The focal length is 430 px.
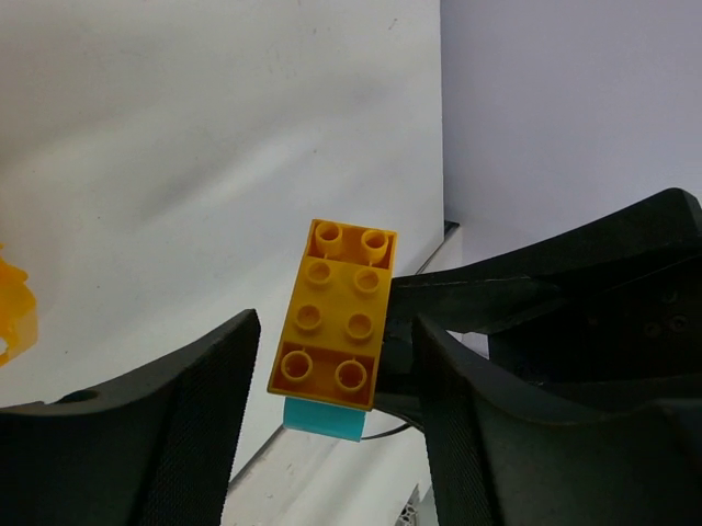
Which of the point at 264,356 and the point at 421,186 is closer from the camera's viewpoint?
the point at 264,356

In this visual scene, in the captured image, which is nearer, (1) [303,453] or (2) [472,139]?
(1) [303,453]

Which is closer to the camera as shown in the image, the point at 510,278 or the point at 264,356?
the point at 510,278

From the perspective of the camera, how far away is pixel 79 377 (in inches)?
10.19

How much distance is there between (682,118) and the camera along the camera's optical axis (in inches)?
19.33

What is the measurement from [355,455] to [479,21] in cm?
61.2

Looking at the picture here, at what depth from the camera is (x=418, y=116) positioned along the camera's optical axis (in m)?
0.546

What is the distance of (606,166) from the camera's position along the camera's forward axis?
0.562 m

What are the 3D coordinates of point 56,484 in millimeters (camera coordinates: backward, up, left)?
(-54, -28, 37)

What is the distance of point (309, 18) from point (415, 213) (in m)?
0.305

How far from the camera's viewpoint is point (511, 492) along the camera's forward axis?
6.1cm

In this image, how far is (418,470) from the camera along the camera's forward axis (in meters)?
0.870

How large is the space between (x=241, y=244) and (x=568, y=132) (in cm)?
46.4

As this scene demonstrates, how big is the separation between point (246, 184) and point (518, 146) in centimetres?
43.6

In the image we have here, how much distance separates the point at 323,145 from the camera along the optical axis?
0.402 metres

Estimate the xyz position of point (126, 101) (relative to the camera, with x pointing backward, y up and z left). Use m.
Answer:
(-0.247, 0.096, 0.129)

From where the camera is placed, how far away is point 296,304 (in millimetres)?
140

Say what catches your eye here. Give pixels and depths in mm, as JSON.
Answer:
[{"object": "yellow brick", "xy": [337, 312], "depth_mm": 140}]
